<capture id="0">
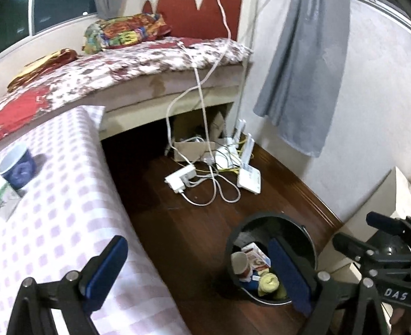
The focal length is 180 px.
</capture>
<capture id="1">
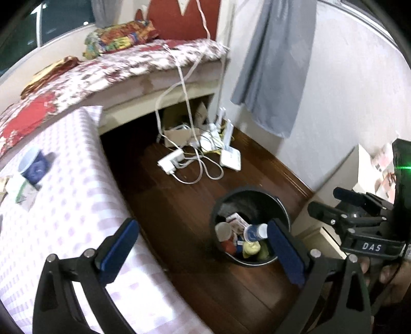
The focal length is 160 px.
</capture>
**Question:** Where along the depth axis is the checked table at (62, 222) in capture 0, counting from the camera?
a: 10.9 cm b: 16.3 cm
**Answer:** b

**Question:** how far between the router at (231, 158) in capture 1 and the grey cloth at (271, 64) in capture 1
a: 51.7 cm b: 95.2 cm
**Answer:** a

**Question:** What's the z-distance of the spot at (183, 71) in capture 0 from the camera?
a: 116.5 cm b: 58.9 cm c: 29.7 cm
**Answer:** b

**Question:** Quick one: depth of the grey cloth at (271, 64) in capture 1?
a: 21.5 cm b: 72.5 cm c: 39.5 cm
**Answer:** c

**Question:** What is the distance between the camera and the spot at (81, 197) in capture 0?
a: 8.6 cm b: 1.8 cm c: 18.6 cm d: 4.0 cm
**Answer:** c

